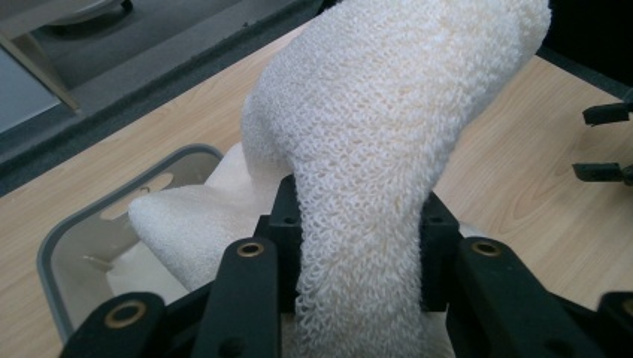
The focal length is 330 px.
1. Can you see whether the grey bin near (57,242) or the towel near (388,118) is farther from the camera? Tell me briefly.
That would be the grey bin.
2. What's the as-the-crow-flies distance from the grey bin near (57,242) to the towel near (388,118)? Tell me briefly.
Around 36.6 cm.
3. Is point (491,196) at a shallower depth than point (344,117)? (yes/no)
no
